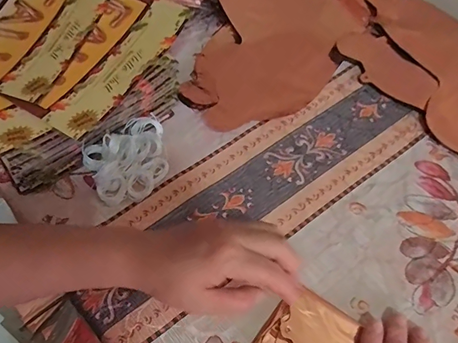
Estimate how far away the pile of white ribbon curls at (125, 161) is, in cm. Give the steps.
Edge pixels: (84, 166), (162, 127)
Real span ≈ 9.5 cm
Span in pixels = √((162 - 84)² + (166 - 127)²) = 87 px
Focal length ≈ 370 px
Distance = focal length × real span / span in pixels = 370 × 9.5 / 87 = 40.4 cm
